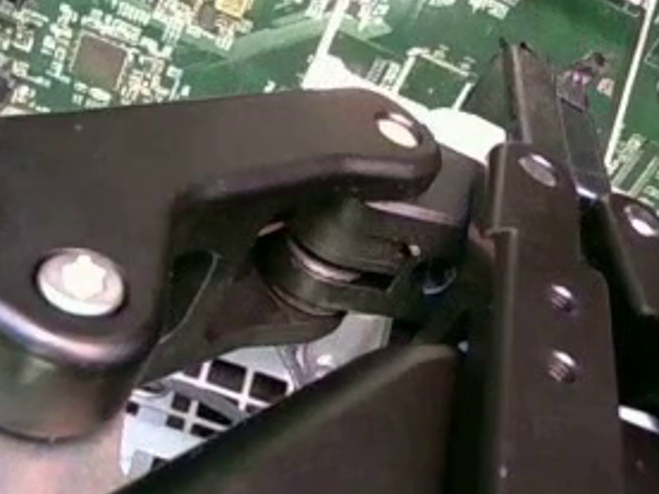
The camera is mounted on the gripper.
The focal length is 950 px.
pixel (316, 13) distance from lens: 8.5 inches
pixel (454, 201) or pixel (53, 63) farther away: pixel (53, 63)
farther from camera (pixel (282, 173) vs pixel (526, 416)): pixel (282, 173)
